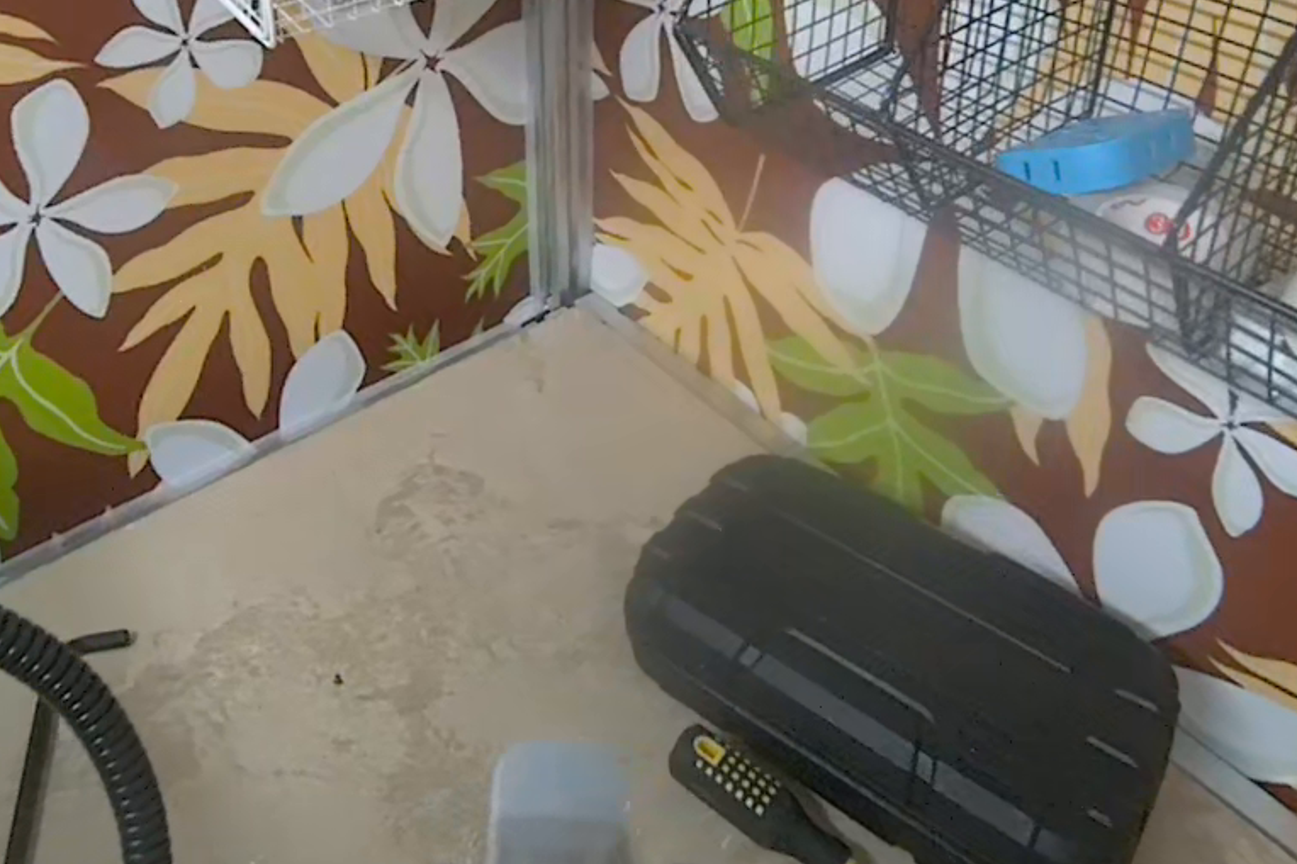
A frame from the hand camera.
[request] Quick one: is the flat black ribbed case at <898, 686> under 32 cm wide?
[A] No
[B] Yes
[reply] B
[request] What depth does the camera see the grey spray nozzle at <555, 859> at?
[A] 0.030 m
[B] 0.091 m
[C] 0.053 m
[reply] B
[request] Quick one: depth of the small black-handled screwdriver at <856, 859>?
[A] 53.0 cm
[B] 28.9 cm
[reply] A
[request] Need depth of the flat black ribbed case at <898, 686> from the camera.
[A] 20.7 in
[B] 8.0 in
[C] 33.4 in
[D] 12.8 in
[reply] A
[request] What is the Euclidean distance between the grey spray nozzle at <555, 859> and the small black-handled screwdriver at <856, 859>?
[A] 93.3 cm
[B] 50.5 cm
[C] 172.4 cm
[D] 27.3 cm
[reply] B
